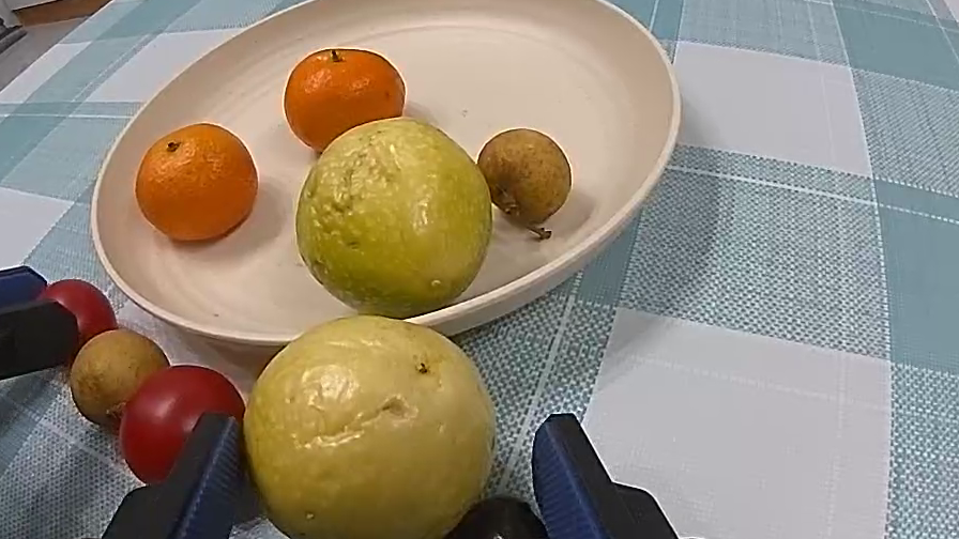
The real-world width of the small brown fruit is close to 0.03 m.
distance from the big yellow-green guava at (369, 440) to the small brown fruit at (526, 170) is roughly 0.10 m
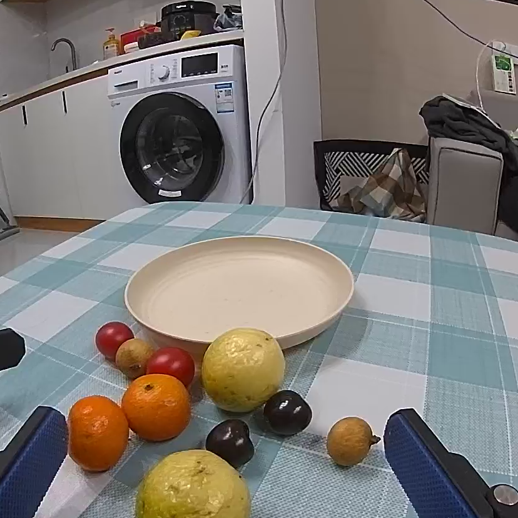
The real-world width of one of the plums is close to 0.03 m.
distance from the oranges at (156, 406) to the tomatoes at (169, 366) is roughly 0.04 m
